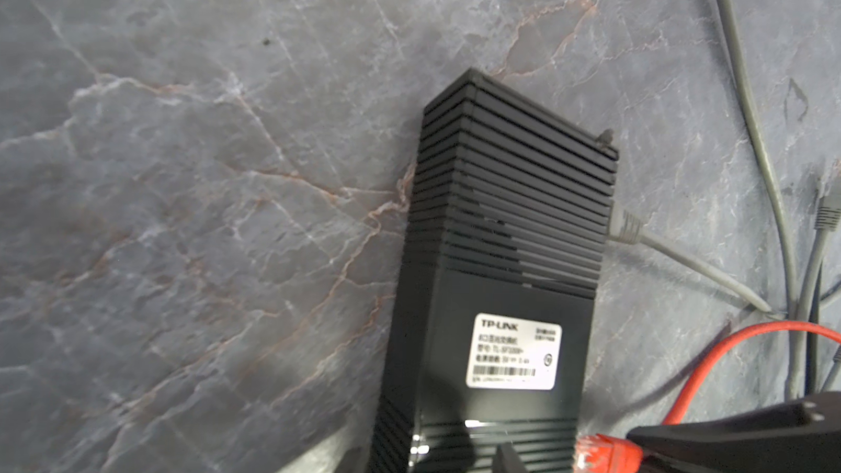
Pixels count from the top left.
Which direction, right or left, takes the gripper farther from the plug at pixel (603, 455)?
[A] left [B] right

[A]

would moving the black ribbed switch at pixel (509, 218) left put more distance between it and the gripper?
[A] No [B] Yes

[A]

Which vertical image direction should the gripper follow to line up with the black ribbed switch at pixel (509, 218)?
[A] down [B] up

[B]

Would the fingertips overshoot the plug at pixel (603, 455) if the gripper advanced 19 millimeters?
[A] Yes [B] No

[B]

